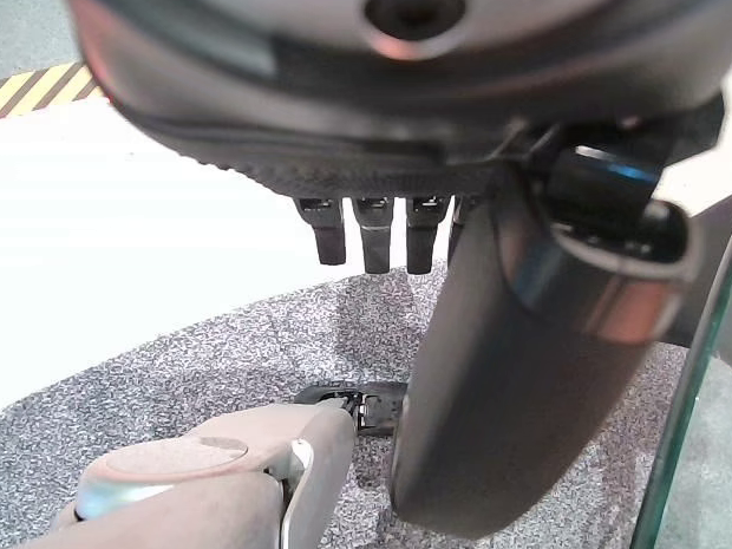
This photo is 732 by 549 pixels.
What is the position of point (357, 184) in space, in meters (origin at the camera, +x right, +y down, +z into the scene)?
(-0.002, -0.018, 0.074)

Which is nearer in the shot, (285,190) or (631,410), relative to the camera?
(285,190)

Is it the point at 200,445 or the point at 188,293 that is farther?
the point at 188,293

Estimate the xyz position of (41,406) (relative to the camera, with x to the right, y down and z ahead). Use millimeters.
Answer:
(-380, 156, 434)

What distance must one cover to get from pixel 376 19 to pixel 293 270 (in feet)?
1.541

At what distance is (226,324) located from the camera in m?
0.472

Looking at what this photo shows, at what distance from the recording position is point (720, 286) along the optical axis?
0.176 m

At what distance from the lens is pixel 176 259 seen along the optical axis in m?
0.497

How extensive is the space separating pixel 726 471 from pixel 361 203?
67.0 cm

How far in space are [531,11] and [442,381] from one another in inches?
2.15

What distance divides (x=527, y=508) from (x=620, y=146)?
0.070 meters

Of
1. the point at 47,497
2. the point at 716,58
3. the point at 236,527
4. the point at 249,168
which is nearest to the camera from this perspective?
the point at 716,58

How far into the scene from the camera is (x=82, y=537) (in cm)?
8.1

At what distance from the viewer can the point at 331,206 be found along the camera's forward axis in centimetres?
13.4

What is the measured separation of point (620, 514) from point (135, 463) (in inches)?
22.59

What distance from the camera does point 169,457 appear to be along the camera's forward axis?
14.8 cm

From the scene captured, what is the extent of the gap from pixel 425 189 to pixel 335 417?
225 millimetres

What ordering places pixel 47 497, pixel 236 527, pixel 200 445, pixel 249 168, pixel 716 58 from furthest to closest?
pixel 47 497 > pixel 200 445 > pixel 236 527 > pixel 249 168 > pixel 716 58

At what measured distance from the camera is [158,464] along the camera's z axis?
139 mm

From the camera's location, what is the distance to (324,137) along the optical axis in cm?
5.5

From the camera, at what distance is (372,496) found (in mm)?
424

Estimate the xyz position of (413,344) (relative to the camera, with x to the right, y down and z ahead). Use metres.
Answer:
(0.066, 0.096, 0.477)

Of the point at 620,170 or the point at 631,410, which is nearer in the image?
the point at 620,170
